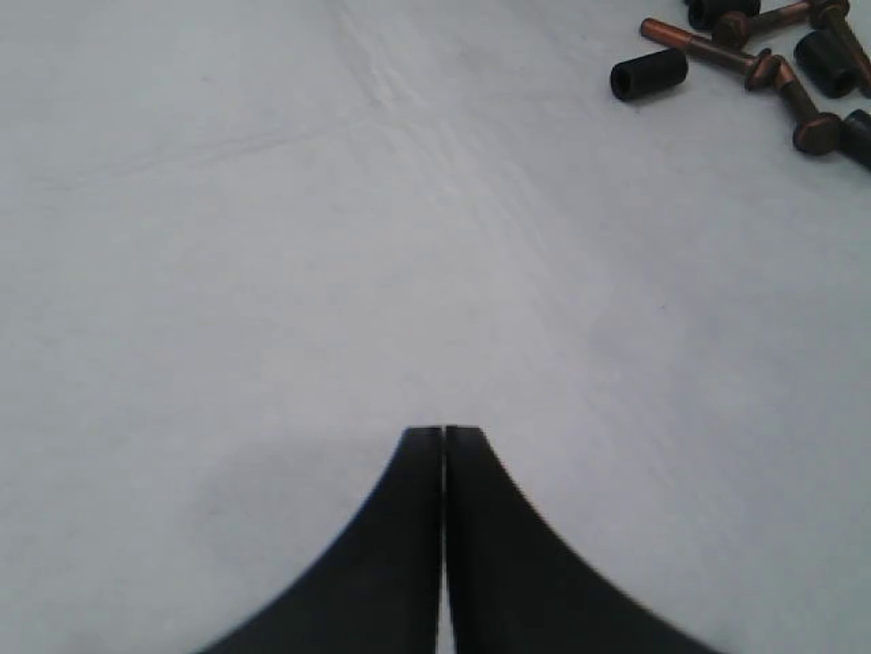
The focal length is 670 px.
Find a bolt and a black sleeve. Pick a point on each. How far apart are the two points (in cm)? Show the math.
Bolt: at (709, 53), depth ≈ 35.6 cm
Black sleeve: at (648, 74), depth ≈ 33.0 cm
Gap across the image ≈ 4.4 cm
Depth gap = 35.6 - 33.0 = 2.6 cm
Total distance = sqrt(gap across the image^2 + depth gap^2) = sqrt(4.4^2 + 2.6^2) = 5.1 cm
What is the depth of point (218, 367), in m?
0.230
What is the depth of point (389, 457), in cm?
21.3
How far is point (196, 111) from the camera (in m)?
0.311
